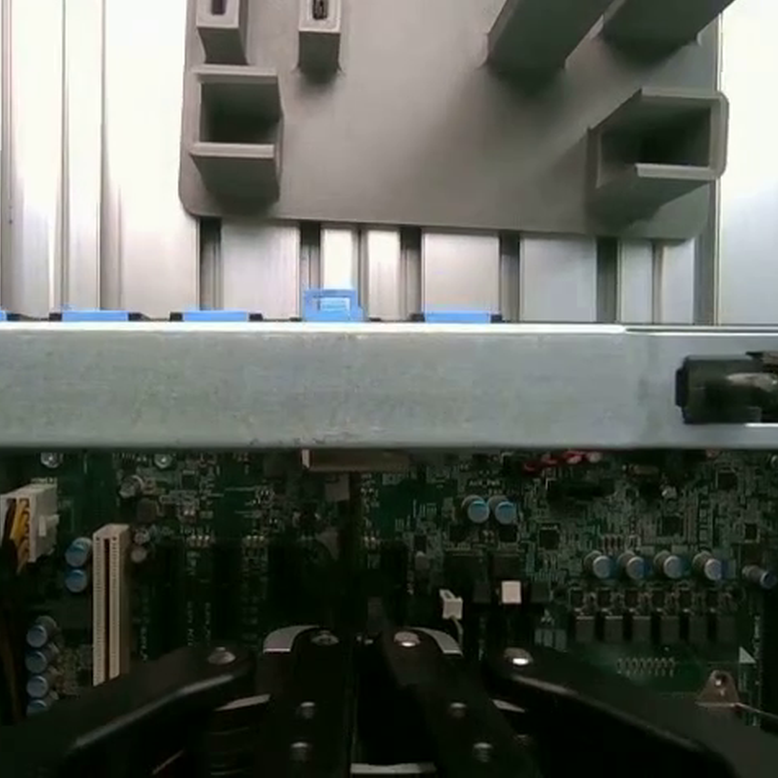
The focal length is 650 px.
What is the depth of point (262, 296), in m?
0.255
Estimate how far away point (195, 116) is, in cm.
21.9
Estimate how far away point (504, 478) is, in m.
0.239
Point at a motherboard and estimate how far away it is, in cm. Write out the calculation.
Pixel: (633, 561)
Edge pixels: (36, 582), (776, 576)
Apparent span = √((776 − 36)² + (582 − 576)²) = 740 px
Real span ≈ 27.4 cm
Distance = focal length × real span / apparent span = 650 × 27.4 / 740 = 24.1 cm
